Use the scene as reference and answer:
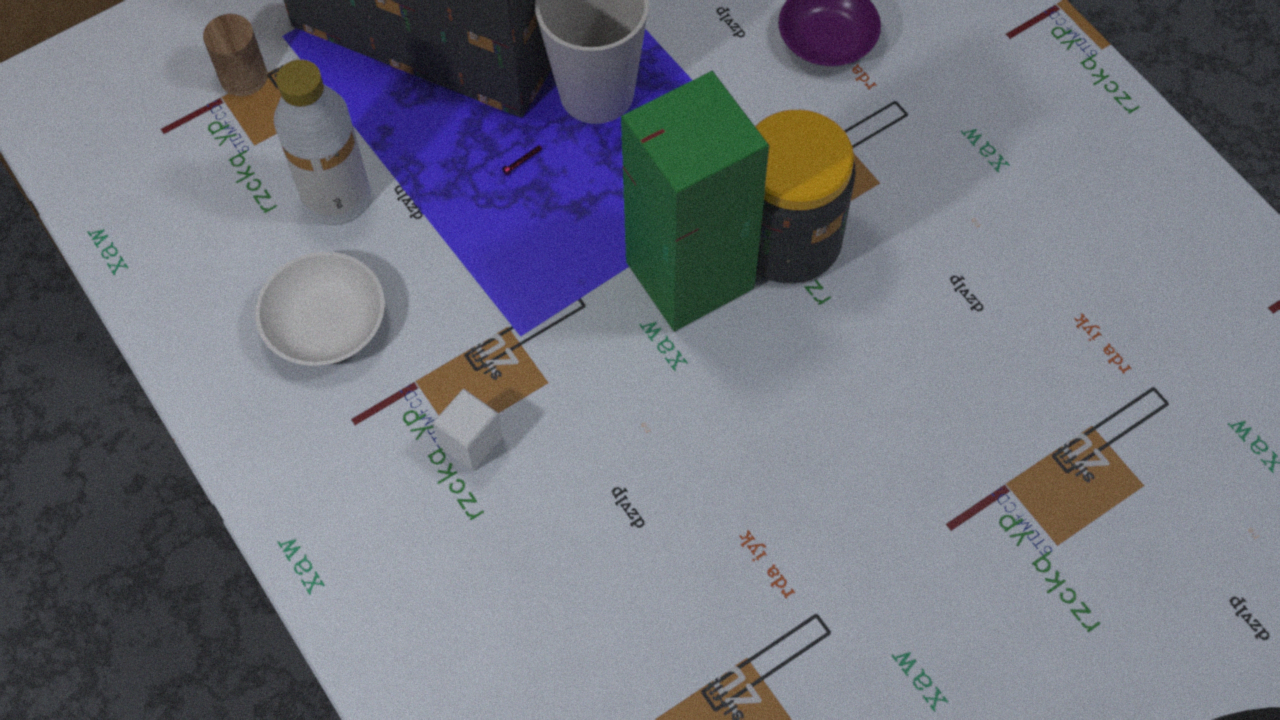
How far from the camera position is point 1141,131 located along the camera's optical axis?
1.291 metres

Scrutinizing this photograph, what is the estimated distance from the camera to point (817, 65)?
1.321 m

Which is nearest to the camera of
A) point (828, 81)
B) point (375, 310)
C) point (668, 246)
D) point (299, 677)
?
point (668, 246)

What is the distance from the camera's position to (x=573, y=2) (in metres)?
1.259

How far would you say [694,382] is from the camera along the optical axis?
1.199 metres

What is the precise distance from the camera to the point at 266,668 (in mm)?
2028

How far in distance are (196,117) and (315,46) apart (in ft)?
0.360

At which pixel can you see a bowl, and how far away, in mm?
(319, 308), 1224 mm

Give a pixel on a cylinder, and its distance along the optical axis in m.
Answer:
(235, 54), 1.267 m

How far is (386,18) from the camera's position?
4.151 ft

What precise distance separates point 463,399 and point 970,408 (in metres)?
0.357

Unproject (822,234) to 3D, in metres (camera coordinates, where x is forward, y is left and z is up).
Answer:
(1.173, -0.128, 0.088)

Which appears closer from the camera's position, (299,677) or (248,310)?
(248,310)

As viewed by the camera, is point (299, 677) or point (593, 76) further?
point (299, 677)

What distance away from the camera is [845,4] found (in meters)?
1.336

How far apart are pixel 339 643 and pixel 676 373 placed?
11.84 inches

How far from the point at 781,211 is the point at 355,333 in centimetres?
32.1

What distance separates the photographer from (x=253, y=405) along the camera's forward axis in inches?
47.03

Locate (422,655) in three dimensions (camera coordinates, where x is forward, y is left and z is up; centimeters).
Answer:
(111.2, 14.4, -19.6)
